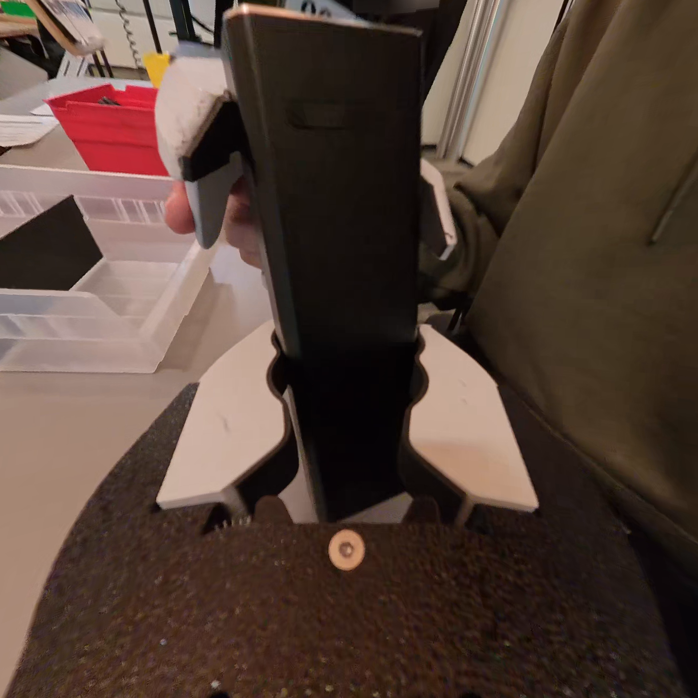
Query: Would you say the black hub at x=340, y=211 sits under 10 cm away from the camera? (Y/N)
Result: Y
Query: Compare the depth of the spot at x=489, y=412 and the spot at x=35, y=157. Which is farther?
Result: the spot at x=35, y=157
Query: With the spot at x=438, y=360 as zero, what's the depth of the spot at x=89, y=282, in centimetres?
Result: 25 cm
Query: Can you tell me whether the spot at x=610, y=640 or the spot at x=22, y=265 is closer to the camera?
Result: the spot at x=610, y=640
Query: How far apart are the black hub at x=340, y=211 and the spot at x=89, y=282 in real space, point to point, in centimetres?
Result: 41 cm
Query: Could you tell me how far apart the spot at x=438, y=360 and the spot at x=22, y=265 really are, in centimetres?
Result: 40 cm
